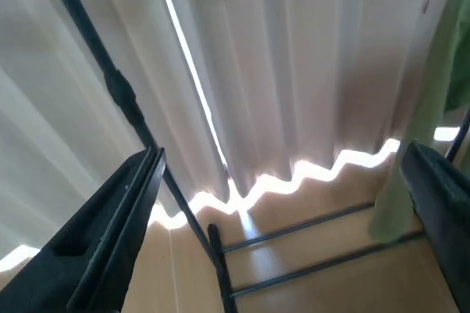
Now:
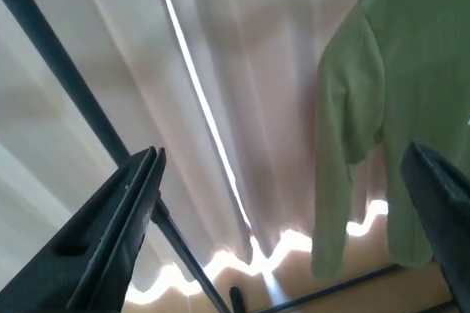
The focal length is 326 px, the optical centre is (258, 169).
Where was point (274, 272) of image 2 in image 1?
[249, 211]
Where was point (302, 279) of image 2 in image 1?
[275, 217]
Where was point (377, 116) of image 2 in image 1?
moved
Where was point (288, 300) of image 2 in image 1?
[261, 235]
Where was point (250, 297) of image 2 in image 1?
[226, 232]
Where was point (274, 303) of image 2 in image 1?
[248, 237]
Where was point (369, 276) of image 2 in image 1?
[335, 218]
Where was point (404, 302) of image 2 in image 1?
[364, 240]
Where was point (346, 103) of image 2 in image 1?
moved
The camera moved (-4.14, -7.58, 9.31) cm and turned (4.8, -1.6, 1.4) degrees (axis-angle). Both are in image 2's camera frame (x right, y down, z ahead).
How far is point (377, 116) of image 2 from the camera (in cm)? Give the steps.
Match in image 1: it moved, so can't triangulate
Estimated depth ≈ 33.4 cm
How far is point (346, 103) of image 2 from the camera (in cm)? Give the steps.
Match in image 1: it moved, so can't triangulate
Estimated depth ≈ 33.0 cm
